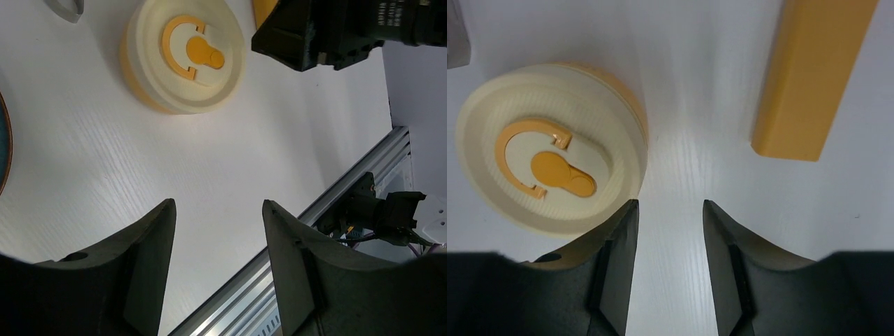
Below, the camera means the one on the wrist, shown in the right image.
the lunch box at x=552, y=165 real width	12 cm
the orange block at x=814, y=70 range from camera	18 cm
